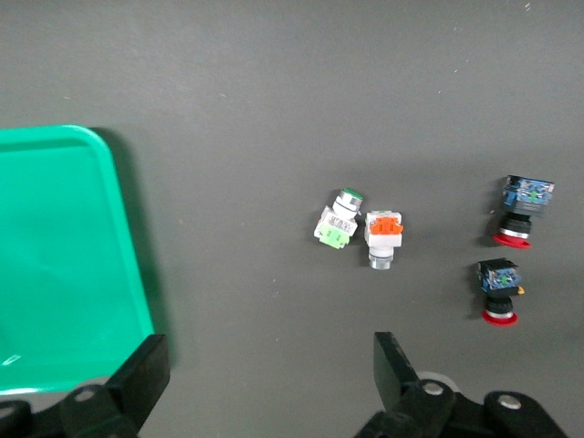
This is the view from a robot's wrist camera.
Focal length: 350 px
Measured from the camera, the closer of the point at (153,261) and the point at (141,409) is the point at (141,409).
From the lens, the point at (24,151) is about 39.1 cm away.
Of the point at (425,144) and the point at (490,401), nearest the camera position is the point at (490,401).
